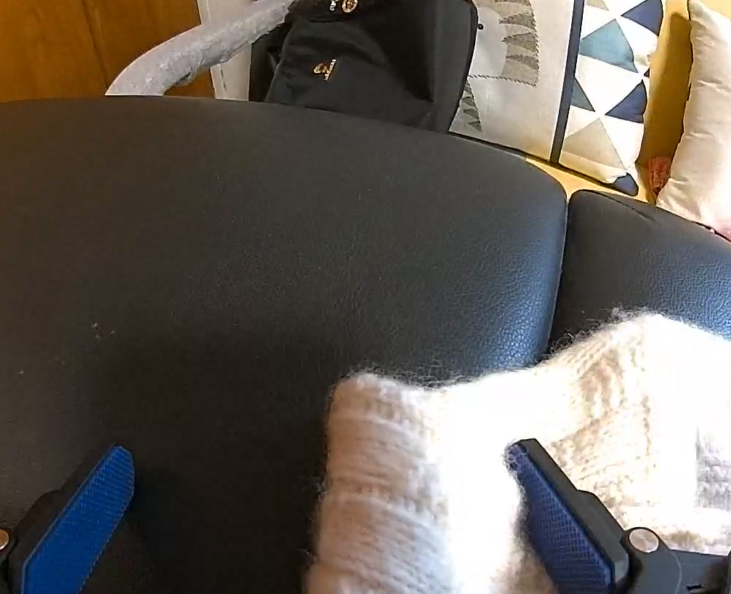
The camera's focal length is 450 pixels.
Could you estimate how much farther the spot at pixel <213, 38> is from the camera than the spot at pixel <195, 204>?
10.9 inches
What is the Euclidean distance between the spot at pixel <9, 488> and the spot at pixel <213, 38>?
21.4 inches
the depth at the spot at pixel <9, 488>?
4.0 inches
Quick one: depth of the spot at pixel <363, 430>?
4.0 inches
